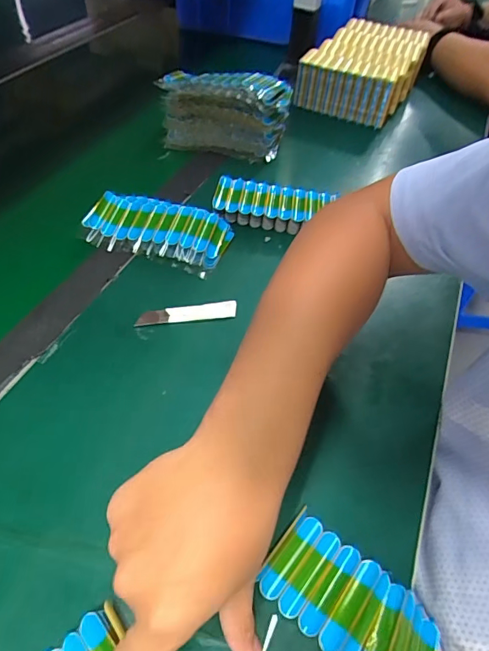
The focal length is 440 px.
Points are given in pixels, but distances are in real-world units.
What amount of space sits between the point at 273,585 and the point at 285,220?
1.241 feet

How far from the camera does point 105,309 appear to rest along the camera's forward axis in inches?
17.30

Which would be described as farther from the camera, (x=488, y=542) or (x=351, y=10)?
(x=351, y=10)

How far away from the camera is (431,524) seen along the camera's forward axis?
0.362 m

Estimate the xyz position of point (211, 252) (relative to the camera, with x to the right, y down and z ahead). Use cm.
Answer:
(-3.7, -8.1, 48.9)

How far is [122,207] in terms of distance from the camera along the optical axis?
52.3cm

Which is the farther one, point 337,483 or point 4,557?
point 337,483

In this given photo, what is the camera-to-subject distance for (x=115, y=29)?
3.485 feet

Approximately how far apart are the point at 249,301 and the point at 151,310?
0.101 metres

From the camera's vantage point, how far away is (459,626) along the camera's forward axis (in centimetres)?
30.8

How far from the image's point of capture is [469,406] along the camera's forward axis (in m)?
0.344

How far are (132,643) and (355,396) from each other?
25.8 centimetres

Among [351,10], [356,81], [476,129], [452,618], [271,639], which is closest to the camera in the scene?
[271,639]

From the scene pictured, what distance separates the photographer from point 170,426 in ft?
1.221

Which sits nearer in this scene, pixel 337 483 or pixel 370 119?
pixel 337 483

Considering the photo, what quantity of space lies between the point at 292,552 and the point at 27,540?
183 millimetres

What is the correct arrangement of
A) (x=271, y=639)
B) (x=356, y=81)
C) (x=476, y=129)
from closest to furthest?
(x=271, y=639), (x=356, y=81), (x=476, y=129)

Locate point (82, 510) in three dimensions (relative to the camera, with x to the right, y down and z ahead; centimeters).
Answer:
(-11.7, 13.4, 31.9)

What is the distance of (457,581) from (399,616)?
0.225 ft

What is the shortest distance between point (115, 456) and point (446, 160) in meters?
0.335

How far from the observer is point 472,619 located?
30.5 cm

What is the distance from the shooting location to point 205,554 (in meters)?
0.219

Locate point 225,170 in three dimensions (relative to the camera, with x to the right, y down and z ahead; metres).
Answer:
(-0.028, -0.229, 0.650)
